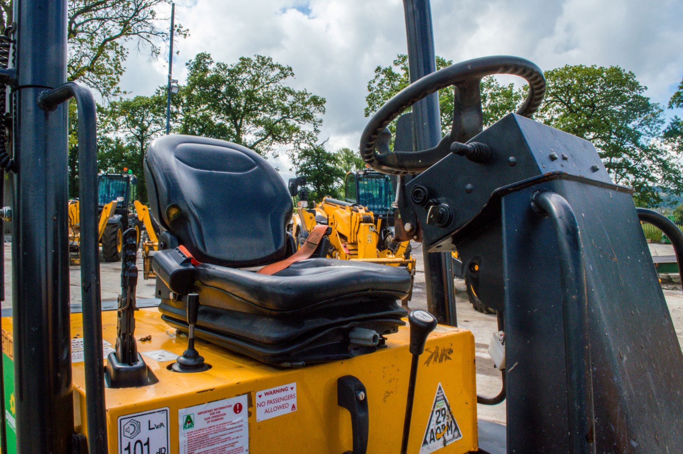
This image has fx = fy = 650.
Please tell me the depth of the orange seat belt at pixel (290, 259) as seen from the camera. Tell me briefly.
1441 millimetres or so.
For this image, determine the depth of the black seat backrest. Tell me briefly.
About 1433 millimetres from the camera.
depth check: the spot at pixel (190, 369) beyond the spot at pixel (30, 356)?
Yep
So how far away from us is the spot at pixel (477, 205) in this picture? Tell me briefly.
Roughly 925 millimetres.
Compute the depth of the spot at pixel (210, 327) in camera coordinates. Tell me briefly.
Estimated at 1151 millimetres.
